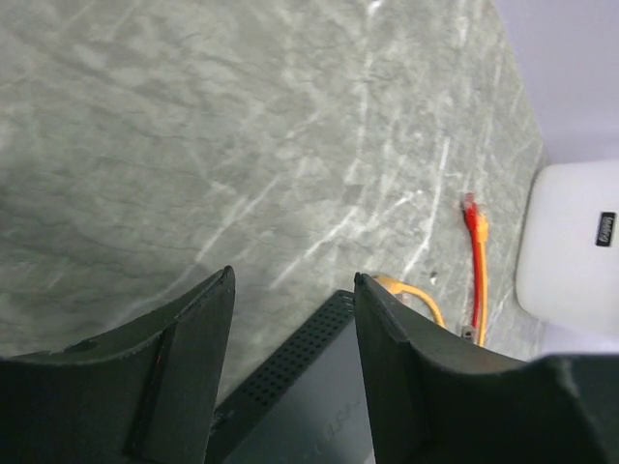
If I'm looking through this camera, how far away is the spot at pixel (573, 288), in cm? Roughly 48.8 cm.
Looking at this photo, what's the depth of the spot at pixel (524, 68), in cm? The spot at pixel (524, 68) sits about 45.7 cm away.
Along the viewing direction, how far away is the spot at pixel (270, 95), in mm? About 183 mm from the camera.
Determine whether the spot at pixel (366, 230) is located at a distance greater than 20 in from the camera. no
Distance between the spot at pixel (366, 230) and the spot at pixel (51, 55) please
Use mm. ~189 mm
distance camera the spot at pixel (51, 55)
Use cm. Estimated at 11.7 cm.
